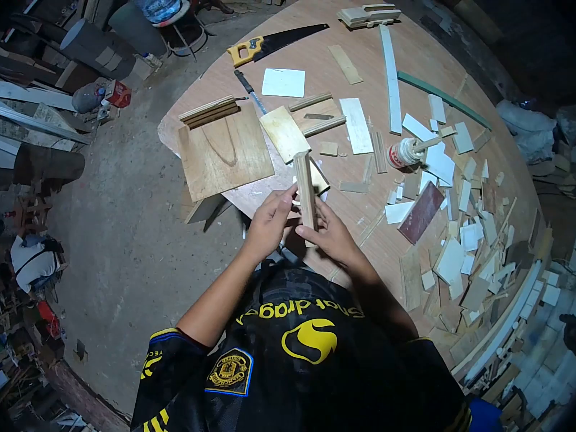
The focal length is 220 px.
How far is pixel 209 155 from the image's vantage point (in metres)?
0.656

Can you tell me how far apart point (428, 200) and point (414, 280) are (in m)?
0.286

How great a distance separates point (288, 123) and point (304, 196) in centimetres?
36.8

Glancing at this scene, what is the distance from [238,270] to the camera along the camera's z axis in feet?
1.180

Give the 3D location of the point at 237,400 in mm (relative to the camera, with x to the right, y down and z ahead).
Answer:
(-48, 183, 159)

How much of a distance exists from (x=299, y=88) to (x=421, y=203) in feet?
1.836

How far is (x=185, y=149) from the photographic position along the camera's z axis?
2.130 feet

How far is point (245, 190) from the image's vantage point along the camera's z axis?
0.667 metres

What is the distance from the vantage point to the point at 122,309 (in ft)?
4.859

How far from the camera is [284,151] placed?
64.6 cm

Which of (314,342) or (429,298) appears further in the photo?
(429,298)

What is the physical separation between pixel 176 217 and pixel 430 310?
1621 mm

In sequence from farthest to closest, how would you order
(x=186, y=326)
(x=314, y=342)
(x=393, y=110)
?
(x=393, y=110), (x=186, y=326), (x=314, y=342)

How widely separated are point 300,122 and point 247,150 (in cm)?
18.7

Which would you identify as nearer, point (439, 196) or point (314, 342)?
point (314, 342)

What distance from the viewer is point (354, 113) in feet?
2.145

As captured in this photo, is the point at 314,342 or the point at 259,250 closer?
the point at 314,342

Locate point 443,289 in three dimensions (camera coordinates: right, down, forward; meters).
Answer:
(0.630, 0.289, 0.693)

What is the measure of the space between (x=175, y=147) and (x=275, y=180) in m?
0.358

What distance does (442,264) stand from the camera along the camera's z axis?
650 mm

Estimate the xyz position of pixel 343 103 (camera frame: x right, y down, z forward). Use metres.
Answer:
(0.185, -0.371, 0.647)

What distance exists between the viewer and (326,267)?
0.689m

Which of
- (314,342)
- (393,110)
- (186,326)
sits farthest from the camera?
(393,110)
